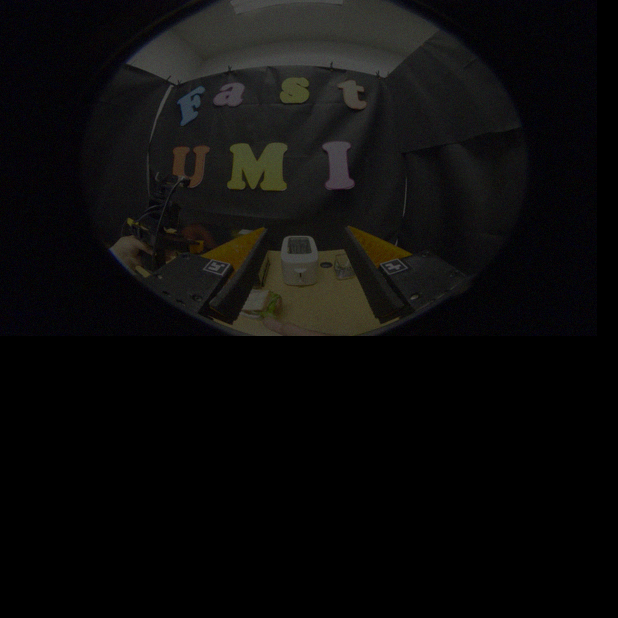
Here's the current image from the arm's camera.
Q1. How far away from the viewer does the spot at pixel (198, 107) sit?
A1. 81.3 cm.

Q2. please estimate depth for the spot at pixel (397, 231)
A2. 74.3 cm.

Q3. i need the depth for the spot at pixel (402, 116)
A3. 74.2 cm.

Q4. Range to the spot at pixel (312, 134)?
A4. 84.2 cm.

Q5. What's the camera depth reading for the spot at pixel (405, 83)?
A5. 62.9 cm.

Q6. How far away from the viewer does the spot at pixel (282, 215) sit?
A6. 79.1 cm.

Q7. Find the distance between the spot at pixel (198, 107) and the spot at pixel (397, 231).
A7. 168.1 cm.

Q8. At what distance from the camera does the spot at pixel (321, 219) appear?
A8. 78.5 cm.

